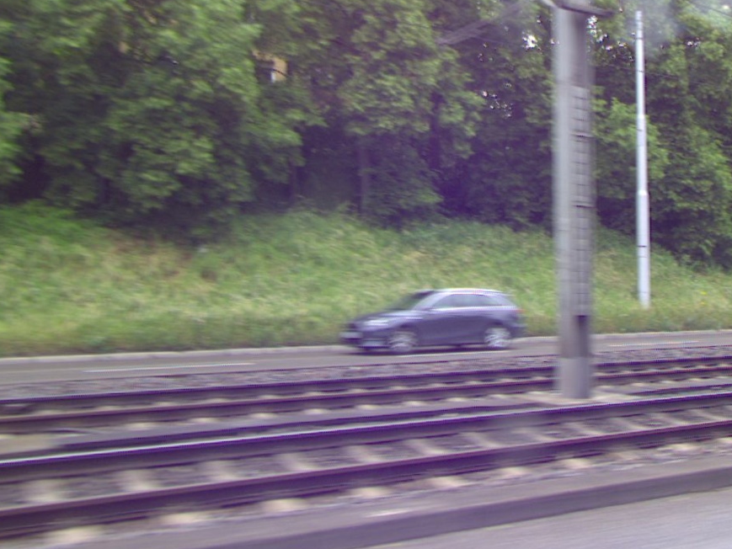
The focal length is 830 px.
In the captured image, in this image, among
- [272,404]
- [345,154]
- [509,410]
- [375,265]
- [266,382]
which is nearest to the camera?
[509,410]

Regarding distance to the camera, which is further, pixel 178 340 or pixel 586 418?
pixel 178 340

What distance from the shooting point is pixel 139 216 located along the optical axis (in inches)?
940

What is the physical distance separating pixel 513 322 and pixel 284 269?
6829 mm

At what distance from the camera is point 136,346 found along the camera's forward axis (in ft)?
62.1

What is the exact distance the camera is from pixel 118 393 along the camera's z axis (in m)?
10.4

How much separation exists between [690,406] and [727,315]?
20.9m

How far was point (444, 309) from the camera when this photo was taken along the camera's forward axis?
19351 mm

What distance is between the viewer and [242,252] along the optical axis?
2383 cm

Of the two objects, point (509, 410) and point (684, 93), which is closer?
point (509, 410)

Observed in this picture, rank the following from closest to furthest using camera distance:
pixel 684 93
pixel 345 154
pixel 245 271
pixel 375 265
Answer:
pixel 245 271
pixel 375 265
pixel 684 93
pixel 345 154

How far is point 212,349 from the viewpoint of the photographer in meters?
19.4

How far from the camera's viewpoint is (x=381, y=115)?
83.6ft

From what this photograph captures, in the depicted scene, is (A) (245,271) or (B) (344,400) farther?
(A) (245,271)

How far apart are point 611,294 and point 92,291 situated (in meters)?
16.3

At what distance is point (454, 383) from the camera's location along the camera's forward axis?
35.9ft

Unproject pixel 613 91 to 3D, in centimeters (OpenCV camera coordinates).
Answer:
(1020, -726, 3313)

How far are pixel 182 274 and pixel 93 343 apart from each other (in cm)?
390

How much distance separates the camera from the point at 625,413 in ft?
30.3

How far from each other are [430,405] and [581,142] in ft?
12.6

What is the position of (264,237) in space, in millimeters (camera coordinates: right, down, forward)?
(-2951, -1076, 25032)

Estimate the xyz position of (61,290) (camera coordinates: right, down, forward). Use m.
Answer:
(-6.94, 0.35, 19.99)

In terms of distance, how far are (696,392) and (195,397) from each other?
20.3ft
